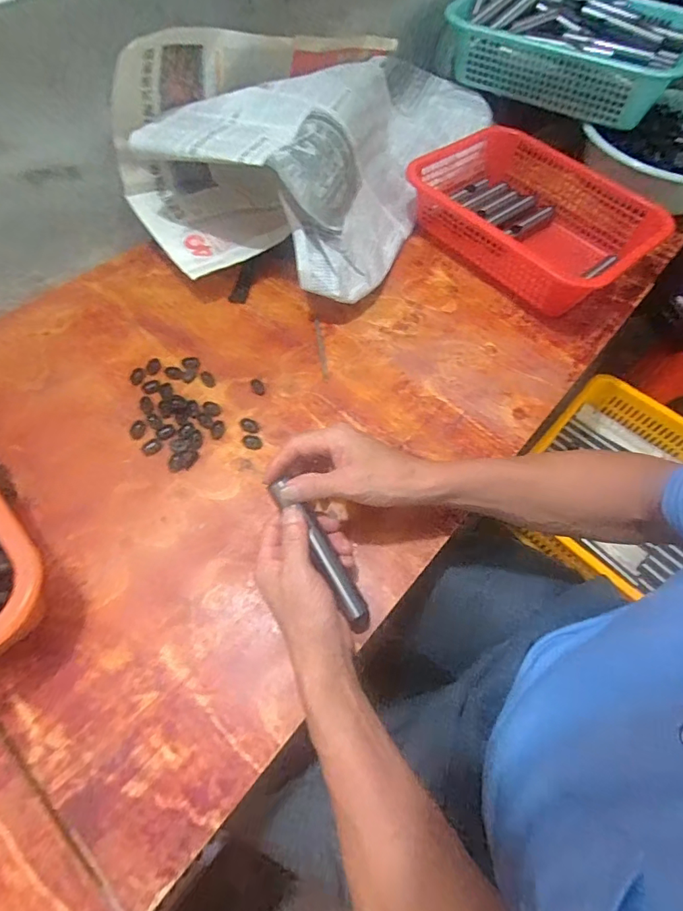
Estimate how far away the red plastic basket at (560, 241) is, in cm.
69.8
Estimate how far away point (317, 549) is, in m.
0.402
